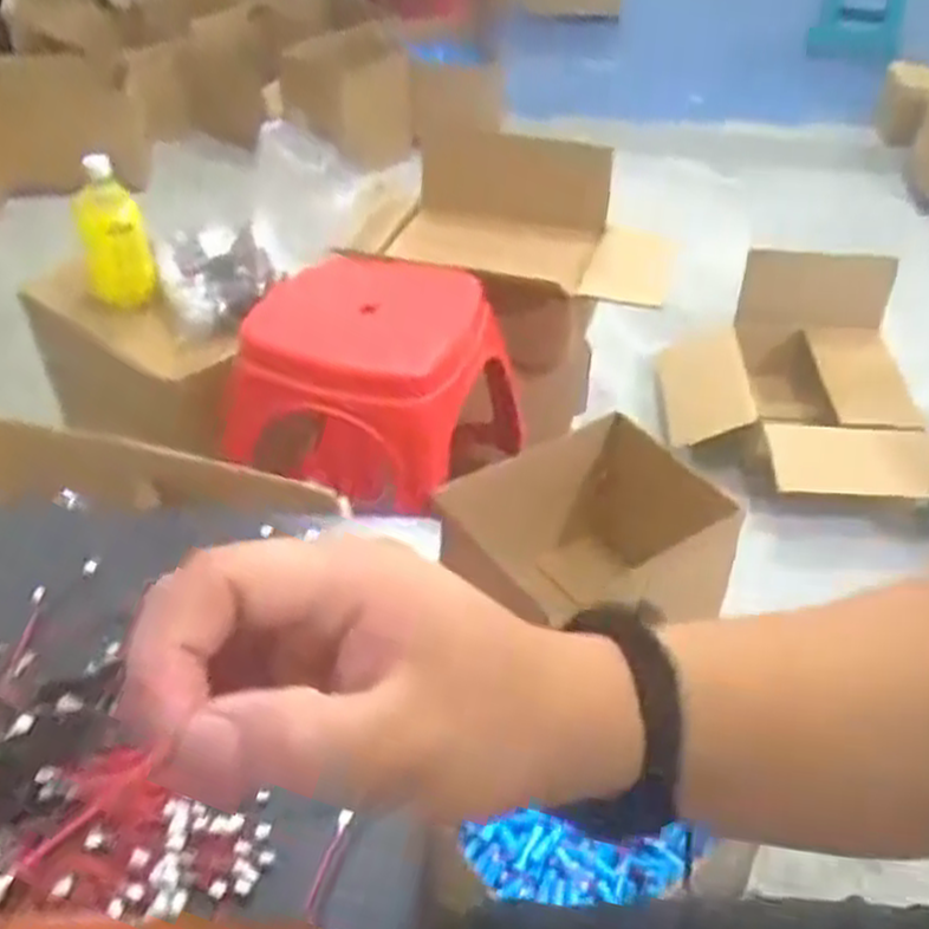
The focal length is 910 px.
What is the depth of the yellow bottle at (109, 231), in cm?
118.0
